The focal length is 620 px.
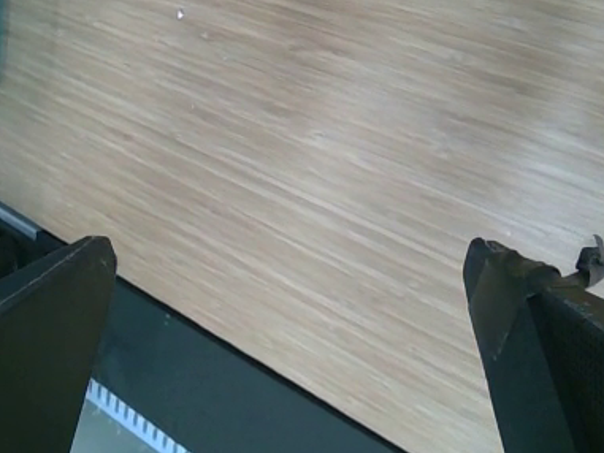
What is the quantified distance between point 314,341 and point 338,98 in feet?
0.524

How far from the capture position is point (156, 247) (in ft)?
1.531

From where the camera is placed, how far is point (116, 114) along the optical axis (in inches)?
17.82

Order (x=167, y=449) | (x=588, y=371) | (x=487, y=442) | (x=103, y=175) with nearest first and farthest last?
(x=588, y=371) → (x=487, y=442) → (x=103, y=175) → (x=167, y=449)

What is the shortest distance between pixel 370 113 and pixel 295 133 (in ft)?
0.170

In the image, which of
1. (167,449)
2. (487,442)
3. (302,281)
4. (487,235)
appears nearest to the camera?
(487,235)

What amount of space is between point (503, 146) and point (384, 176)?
6.9 cm

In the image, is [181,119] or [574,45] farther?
[181,119]

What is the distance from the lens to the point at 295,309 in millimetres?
415

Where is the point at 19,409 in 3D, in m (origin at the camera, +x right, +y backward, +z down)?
(-0.046, -0.104, 0.030)

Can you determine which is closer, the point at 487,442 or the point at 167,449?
the point at 487,442

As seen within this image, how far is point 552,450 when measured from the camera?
104 mm

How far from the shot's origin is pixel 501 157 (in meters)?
0.319

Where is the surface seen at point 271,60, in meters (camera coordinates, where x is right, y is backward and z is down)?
(-0.018, -0.373, -0.101)

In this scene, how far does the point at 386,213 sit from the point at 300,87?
0.090 metres

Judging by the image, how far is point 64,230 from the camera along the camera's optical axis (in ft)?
1.701

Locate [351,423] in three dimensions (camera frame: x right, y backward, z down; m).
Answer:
(0.032, -0.415, 0.128)

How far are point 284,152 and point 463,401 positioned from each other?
0.182 metres

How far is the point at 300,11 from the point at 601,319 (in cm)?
29.8

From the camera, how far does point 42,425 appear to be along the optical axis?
0.112m

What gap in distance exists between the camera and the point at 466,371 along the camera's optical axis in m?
0.363

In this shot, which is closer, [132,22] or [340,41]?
[340,41]

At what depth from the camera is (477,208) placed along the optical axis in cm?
33.3
